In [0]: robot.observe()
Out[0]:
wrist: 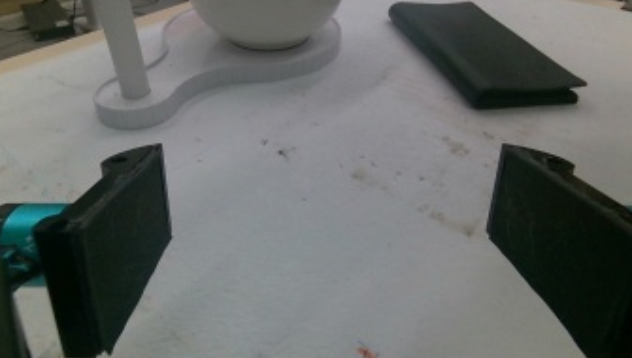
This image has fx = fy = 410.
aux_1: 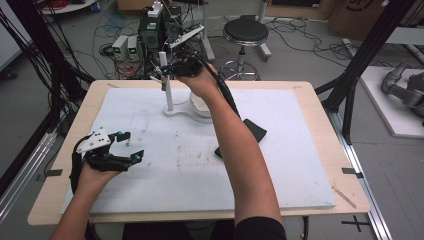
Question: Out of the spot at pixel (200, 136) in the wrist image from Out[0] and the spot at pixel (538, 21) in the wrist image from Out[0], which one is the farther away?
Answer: spot at pixel (538, 21) in the wrist image from Out[0]

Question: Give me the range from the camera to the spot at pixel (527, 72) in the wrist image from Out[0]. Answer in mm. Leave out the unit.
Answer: 328

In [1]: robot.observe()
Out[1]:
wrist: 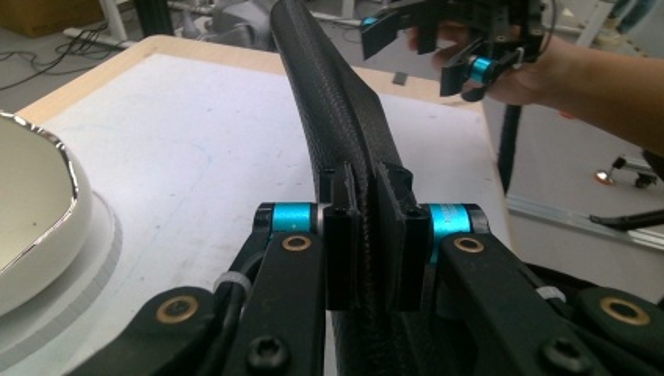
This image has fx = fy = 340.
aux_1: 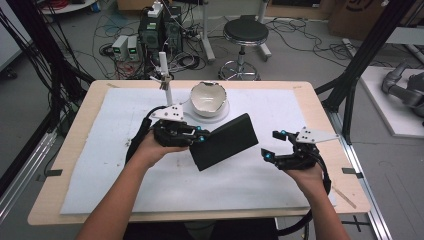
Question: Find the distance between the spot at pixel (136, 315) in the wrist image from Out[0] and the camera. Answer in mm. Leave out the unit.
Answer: 175

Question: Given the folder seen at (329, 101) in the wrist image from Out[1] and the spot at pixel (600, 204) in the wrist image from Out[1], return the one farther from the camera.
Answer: spot at pixel (600, 204) in the wrist image from Out[1]

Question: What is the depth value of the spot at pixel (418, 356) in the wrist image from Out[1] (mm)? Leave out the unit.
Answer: 89

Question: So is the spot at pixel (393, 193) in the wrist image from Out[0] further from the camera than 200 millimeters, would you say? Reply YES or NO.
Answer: YES.

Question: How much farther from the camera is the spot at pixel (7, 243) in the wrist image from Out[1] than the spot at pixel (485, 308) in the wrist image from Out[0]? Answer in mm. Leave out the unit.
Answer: 43

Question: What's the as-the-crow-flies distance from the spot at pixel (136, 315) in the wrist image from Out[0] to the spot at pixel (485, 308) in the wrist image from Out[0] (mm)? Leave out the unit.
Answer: 154

